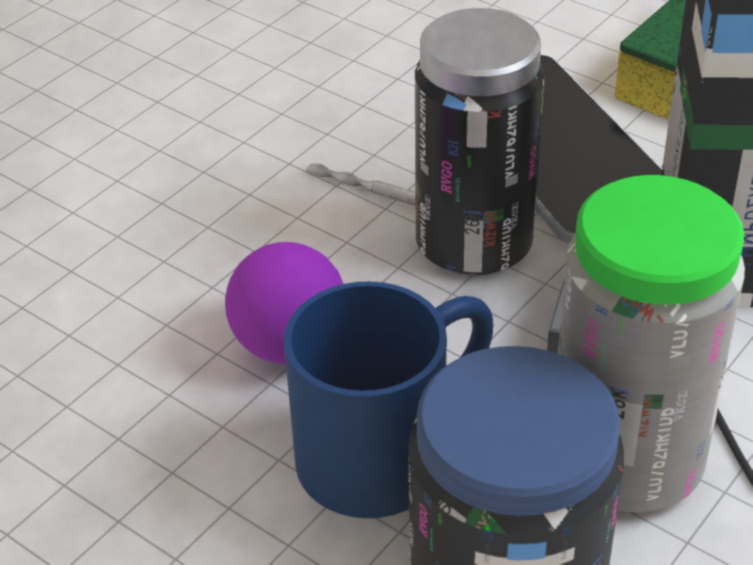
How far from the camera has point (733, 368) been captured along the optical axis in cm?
70.0

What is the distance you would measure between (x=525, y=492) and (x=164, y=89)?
445 millimetres

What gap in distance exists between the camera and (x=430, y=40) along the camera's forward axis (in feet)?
2.245

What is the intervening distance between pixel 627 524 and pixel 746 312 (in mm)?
153

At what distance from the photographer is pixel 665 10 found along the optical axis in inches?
33.95

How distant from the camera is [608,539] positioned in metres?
0.573

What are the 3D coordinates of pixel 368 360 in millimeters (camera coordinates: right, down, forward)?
(-4, 36, 664)

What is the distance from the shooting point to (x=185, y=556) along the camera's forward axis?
0.626 metres

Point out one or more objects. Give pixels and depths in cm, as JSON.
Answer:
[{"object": "mug", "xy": [366, 355], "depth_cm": 66.2}, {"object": "jar", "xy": [477, 139], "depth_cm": 68.7}]

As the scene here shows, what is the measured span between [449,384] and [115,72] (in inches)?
16.49

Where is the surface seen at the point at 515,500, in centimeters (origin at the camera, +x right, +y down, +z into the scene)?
(5.1, 7.9, 52.9)

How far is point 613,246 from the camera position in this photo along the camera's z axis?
1.822ft

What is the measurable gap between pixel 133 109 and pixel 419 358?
307 millimetres

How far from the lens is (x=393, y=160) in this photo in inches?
32.54

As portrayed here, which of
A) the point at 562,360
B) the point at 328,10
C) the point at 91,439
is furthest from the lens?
the point at 328,10

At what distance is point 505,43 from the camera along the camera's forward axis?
68.1 cm

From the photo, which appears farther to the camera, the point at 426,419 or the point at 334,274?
the point at 334,274

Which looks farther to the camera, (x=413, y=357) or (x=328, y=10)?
(x=328, y=10)
